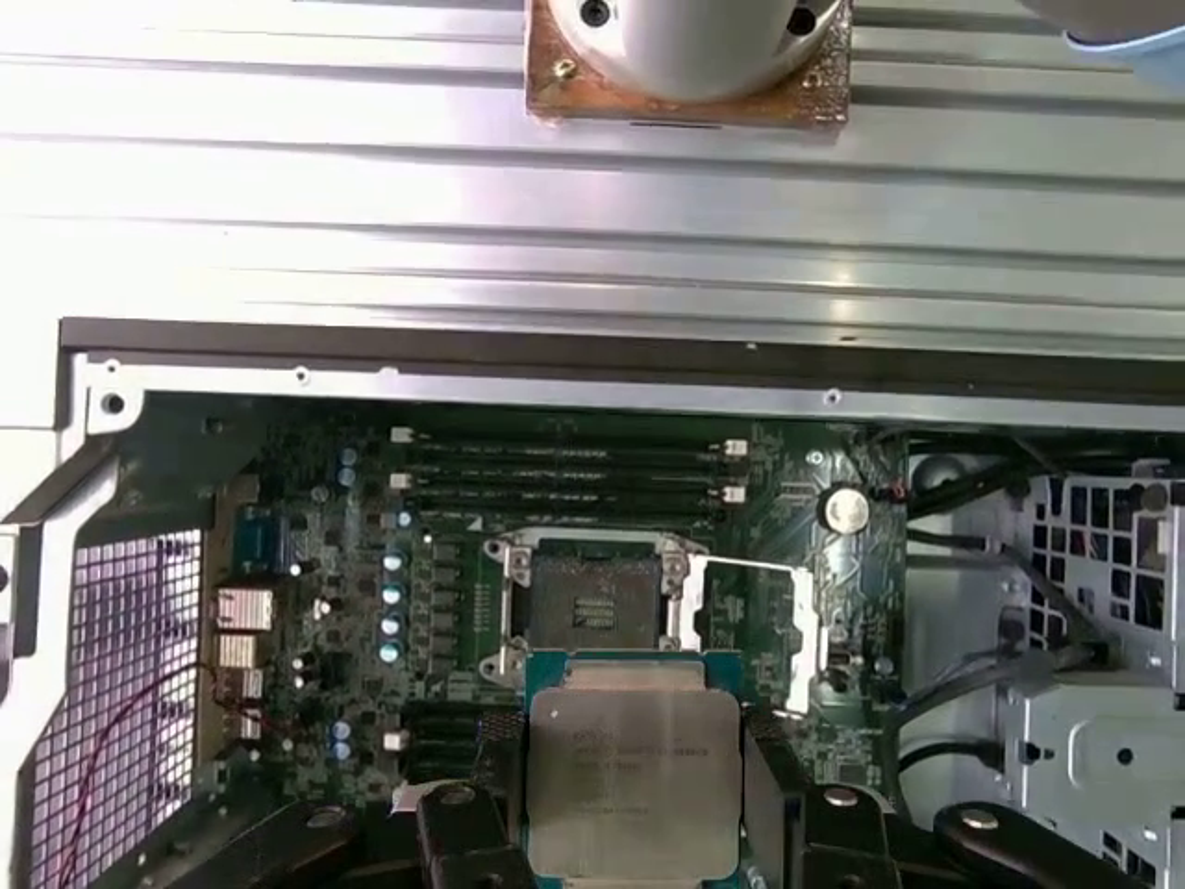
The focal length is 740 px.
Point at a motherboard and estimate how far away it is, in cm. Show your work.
Position in the image: (430, 545)
Opposite edges: (269, 601), (902, 610)
Apparent size = √((902 - 269)² + (610 - 601)²) = 633 px
Actual size ≈ 28.5 cm
Distance = focal length × actual size / apparent size = 740 × 28.5 / 633 = 33.3 cm
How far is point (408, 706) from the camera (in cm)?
33.2
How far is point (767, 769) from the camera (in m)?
0.13
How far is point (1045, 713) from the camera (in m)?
0.26
